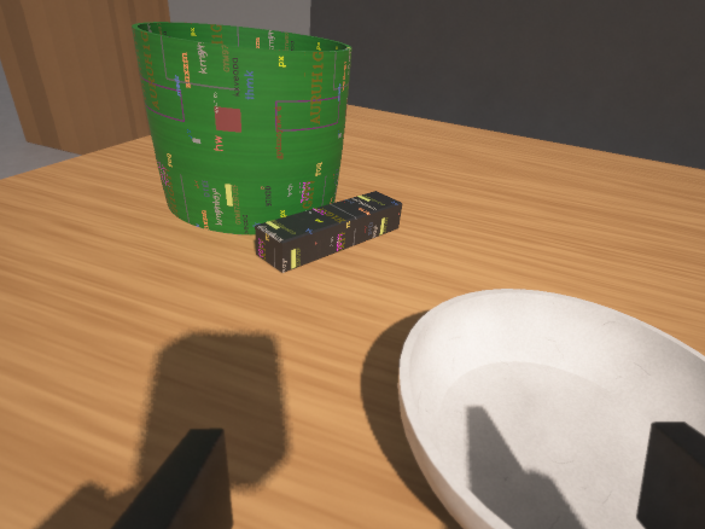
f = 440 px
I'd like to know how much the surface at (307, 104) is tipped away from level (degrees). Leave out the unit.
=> 90
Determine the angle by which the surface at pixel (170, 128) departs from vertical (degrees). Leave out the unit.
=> 2
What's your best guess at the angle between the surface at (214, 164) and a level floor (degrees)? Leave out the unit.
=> 88
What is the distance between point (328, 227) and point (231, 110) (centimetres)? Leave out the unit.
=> 6.5
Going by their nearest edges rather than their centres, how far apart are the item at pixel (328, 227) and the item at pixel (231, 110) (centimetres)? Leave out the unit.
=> 0.9
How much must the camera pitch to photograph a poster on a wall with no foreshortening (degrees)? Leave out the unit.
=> 30
